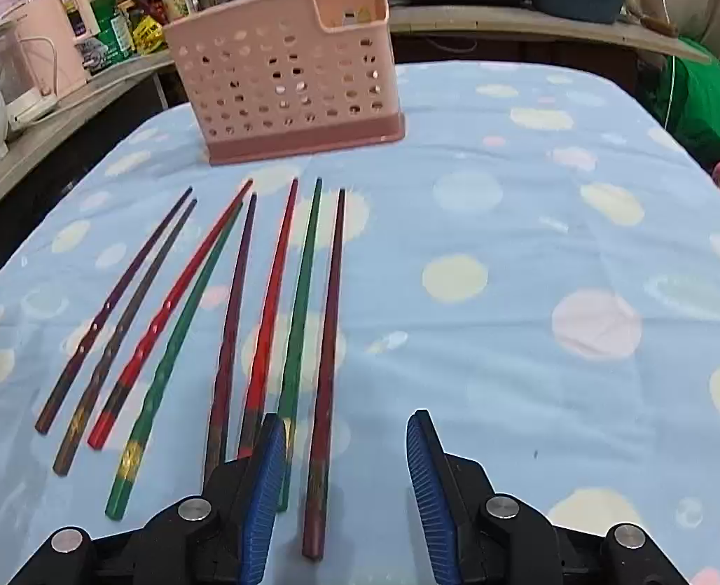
How far from the spot at pixel (52, 539) is the spot at pixel (375, 509) in metres? Reply in plain English.
Answer:
About 0.118 m apart.
Please tell me the depth of the spot at pixel (52, 539) as seen from the camera. Report lengths in metres. Reply in plain English.
Answer:
0.056 m from the camera.
What's the camera's distance to the spot at pixel (382, 1) in metres? Reply in plain English.
Answer:
Depth: 0.304 m.
the depth at the spot at pixel (423, 36) in metres? Reply in plain English.
Answer:
It's about 0.715 m away.
Is the spot at pixel (344, 129) in front of the spot at pixel (582, 195), as seen from the camera? Reply YES or NO.
Answer:
NO
Is the spot at pixel (428, 180) nearer than 0.12 m to the camera or not? Reply YES or NO.
Answer:
NO
Could you estimate how far the spot at pixel (375, 509) is from the camera in metres? Reply in plain English.
Answer:
Approximately 0.148 m.
how far is it the spot at pixel (344, 129) to the spot at pixel (428, 180)
Report lengths in metres. Reply in plain English.
Answer:
Close to 0.099 m.
